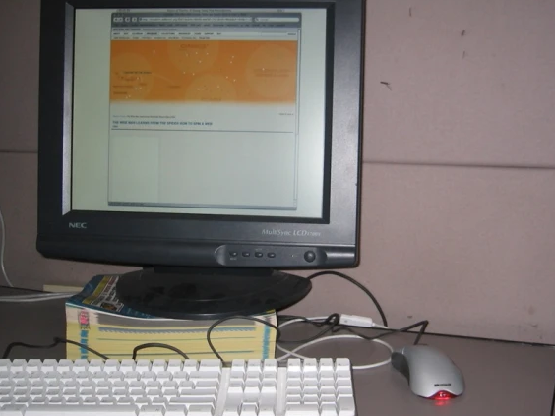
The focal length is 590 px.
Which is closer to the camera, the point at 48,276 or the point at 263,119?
the point at 263,119

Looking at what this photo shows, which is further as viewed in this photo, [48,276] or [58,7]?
[48,276]

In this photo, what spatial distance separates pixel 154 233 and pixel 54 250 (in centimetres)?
14

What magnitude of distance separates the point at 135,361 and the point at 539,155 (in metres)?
0.60

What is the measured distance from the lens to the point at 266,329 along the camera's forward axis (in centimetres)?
74

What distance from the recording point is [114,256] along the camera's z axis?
0.81 meters

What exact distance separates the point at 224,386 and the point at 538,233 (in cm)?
50

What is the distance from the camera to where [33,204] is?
105 centimetres

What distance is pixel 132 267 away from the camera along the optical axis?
101 cm

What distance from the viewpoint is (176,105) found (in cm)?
79

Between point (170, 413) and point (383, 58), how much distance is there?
574mm

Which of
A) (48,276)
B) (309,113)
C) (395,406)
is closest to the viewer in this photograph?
(395,406)

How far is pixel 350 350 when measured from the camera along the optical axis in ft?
2.65

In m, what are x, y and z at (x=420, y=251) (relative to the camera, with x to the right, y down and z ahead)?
(0.22, 0.07, 0.88)

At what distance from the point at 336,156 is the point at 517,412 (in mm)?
367

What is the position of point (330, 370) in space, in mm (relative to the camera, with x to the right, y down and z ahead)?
(59, 180, 655)

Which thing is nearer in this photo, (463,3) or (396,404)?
(396,404)

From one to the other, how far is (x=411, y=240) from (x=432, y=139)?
0.15 meters

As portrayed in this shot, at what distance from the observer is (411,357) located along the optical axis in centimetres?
70

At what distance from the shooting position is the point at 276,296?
789 millimetres

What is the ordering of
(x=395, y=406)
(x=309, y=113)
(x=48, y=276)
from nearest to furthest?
(x=395, y=406) < (x=309, y=113) < (x=48, y=276)

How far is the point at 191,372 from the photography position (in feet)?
2.14

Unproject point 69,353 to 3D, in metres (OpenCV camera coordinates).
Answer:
(-0.26, 0.18, 0.76)
